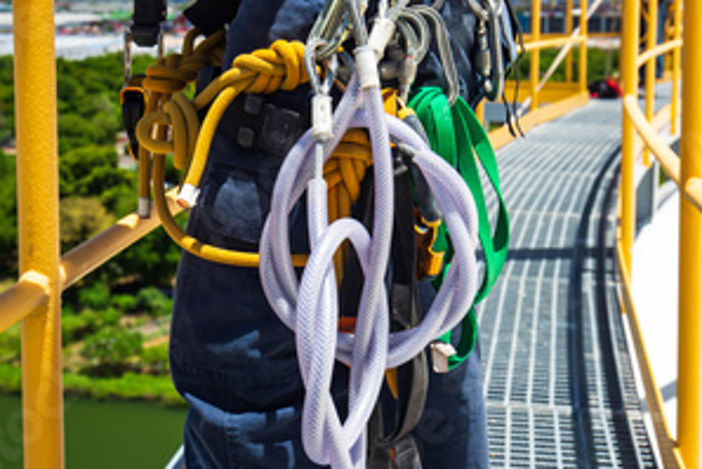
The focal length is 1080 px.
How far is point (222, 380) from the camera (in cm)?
126.5
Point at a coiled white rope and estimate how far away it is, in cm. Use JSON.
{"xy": [373, 258], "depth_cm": 117.0}
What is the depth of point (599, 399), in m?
2.265
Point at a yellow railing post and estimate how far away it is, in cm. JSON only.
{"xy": [696, 156], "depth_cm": 171.6}
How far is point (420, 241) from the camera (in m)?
1.325
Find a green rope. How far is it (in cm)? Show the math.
Pixel: (467, 163)
Endpoints: (444, 93), (472, 352)
Size in the image = √((472 − 444)² + (352 − 93)²) = 261 px
Physical size ≈ 32.6 cm
Distance = focal length × physical size ÷ size in the image = 1080 × 32.6 ÷ 261 = 134.9 cm
